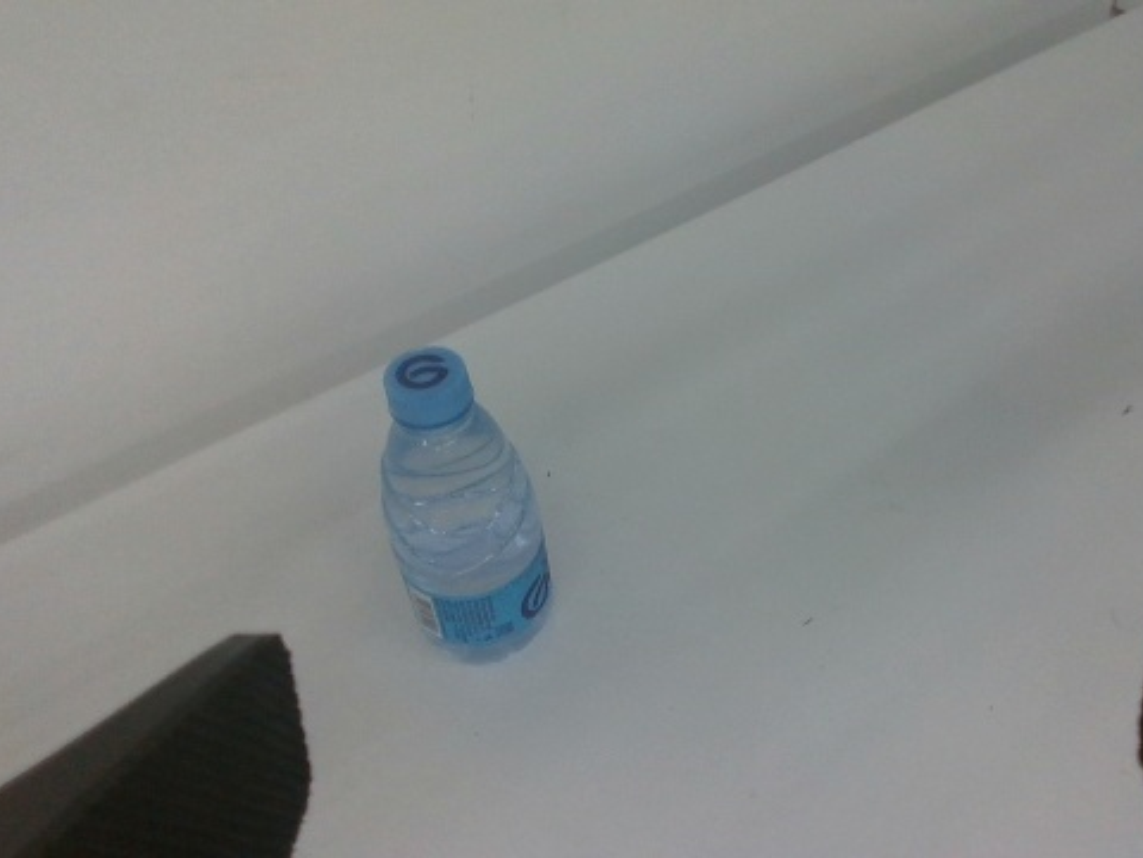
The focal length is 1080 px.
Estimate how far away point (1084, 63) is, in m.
0.811
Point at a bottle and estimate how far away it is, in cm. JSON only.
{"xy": [465, 511], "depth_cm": 42.8}
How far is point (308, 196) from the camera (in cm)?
60.2
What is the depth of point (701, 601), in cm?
51.4
